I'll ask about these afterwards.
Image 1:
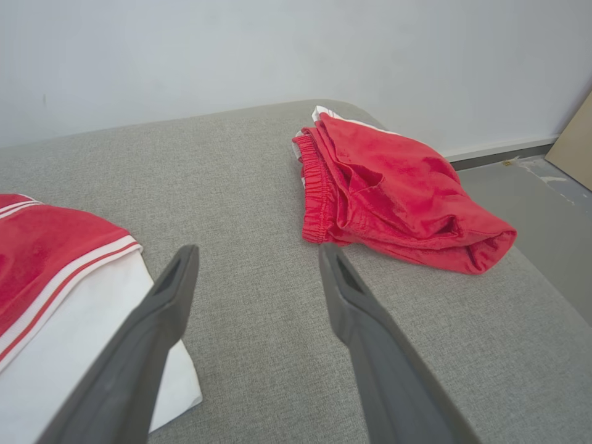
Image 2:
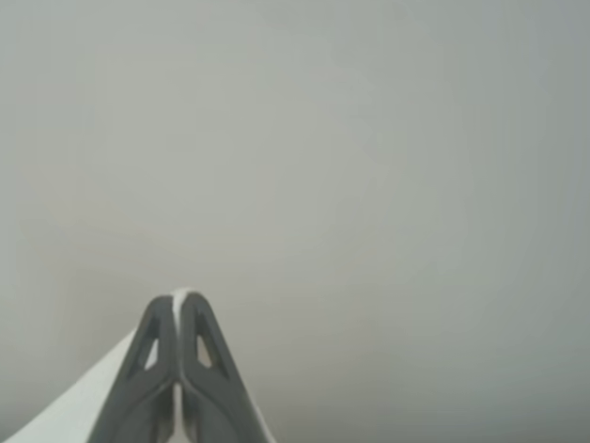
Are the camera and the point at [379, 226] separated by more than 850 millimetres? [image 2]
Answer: Nope
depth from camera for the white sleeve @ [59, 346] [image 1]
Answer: 164 millimetres
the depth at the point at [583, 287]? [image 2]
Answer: 367 millimetres
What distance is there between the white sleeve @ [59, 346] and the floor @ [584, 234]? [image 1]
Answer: 1047 millimetres
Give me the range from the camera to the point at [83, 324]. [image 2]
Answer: 403 millimetres
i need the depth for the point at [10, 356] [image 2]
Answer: 422 millimetres
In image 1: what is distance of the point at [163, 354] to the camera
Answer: 73 millimetres
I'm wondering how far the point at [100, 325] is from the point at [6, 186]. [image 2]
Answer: 151 millimetres
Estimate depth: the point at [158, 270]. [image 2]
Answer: 379 millimetres
